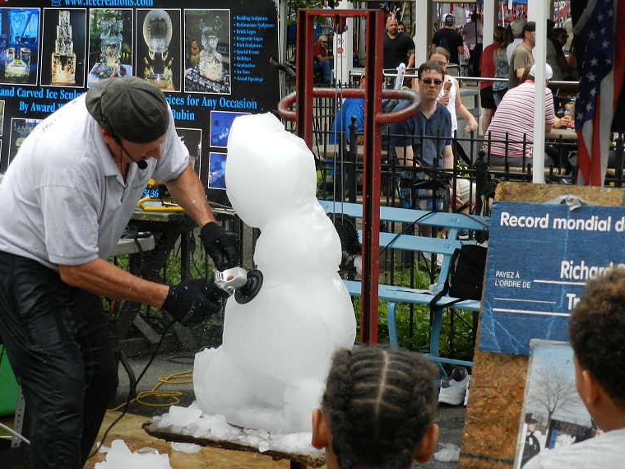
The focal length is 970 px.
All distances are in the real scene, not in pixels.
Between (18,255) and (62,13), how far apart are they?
396cm

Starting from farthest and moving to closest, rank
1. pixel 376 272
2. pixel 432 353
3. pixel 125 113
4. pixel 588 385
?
1. pixel 432 353
2. pixel 376 272
3. pixel 125 113
4. pixel 588 385

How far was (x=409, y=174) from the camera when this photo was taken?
7.27 m

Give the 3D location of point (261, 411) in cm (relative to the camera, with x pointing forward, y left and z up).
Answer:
(383, 20, -70)

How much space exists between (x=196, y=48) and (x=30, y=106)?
4.82 feet

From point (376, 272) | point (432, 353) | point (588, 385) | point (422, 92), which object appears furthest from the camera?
point (422, 92)

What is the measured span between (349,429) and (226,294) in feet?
5.74

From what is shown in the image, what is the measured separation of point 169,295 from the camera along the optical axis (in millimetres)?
3549

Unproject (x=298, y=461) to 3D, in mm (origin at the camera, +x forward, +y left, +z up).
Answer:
(3522, 49, -820)

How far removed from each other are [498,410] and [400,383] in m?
1.41

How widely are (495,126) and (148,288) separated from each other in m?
5.28

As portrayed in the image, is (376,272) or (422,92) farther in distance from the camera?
(422,92)

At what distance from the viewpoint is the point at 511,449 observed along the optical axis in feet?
10.8

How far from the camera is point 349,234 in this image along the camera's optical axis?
447 centimetres

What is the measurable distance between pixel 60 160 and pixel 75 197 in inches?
5.6

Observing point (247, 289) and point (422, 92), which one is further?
point (422, 92)

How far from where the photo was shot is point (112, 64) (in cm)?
694

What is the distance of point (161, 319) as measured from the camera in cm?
718

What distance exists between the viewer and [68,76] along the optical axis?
280 inches

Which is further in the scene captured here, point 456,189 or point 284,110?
point 456,189

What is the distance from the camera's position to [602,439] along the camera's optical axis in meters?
1.81

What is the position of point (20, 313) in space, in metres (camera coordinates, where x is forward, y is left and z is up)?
(3.59, 1.08, -0.29)

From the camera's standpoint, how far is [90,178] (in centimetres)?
347
